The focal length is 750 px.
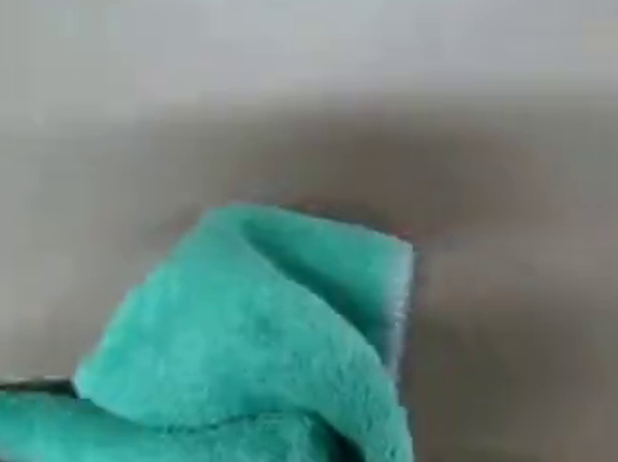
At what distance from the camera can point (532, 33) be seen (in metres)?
0.160

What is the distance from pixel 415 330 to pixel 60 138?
0.304ft

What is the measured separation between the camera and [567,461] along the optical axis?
18.3 cm

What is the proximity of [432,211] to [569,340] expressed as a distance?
47mm

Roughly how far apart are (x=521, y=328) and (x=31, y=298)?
0.391 feet

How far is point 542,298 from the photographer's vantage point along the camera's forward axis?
0.173m

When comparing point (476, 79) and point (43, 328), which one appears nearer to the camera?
point (476, 79)

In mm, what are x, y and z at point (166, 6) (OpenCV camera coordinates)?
(-30, -47, 168)

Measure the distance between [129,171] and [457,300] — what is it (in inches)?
3.22

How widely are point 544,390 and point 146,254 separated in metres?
0.103

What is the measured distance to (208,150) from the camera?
0.174 m

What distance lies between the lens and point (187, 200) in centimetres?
17.7

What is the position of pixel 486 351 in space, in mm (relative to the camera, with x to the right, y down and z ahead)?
(44, 30, 178)

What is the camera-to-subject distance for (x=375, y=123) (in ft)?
0.552

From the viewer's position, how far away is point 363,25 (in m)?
0.164

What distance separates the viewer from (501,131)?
0.543 feet

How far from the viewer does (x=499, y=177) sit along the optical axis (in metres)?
0.168

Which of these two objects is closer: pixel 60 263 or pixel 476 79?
pixel 476 79

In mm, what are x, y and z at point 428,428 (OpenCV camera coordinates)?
(31, 51, 184)
